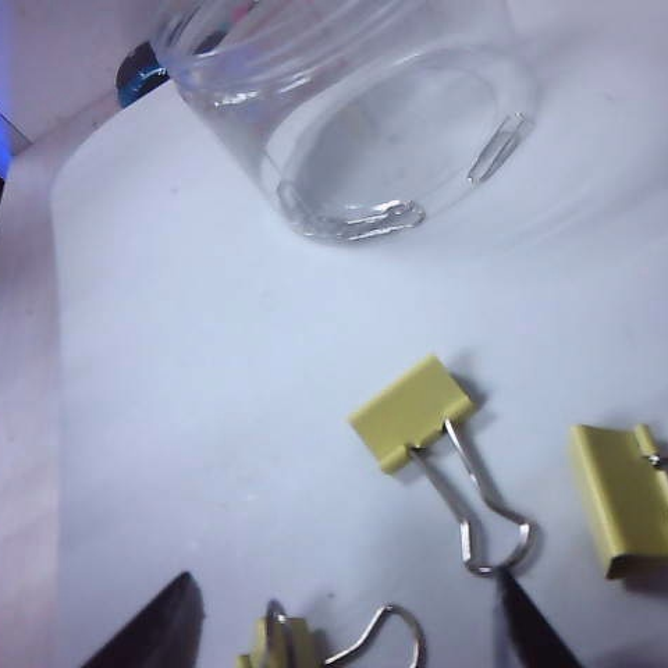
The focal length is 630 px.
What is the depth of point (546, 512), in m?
0.12
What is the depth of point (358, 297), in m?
0.18
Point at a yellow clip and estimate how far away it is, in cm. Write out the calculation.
Position in the image: (636, 522)
Edges: (614, 430), (652, 564)
Apparent size = sqrt((652 - 614)^2 + (564 - 430)^2) = 139 px
Actual size ≈ 2.4 cm
Depth = focal length * actual size / apparent size = 630 * 2.4 / 139 = 10.9 cm
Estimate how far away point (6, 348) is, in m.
0.37
